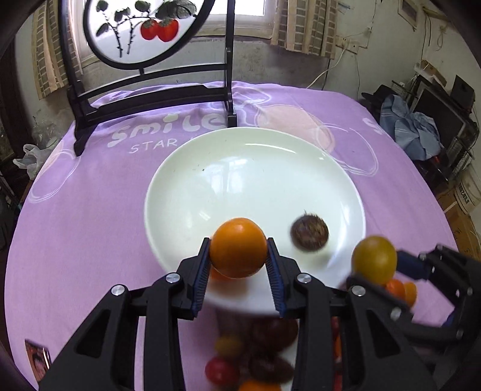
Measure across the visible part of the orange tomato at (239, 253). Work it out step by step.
Physical span: about 3.6 cm
Endpoints: (228, 220), (247, 276)
Span in pixels = sqrt((247 - 228)^2 + (276 - 220)^2) = 59 px
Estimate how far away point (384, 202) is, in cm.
23.4
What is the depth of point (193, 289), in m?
0.075
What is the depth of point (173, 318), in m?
0.061
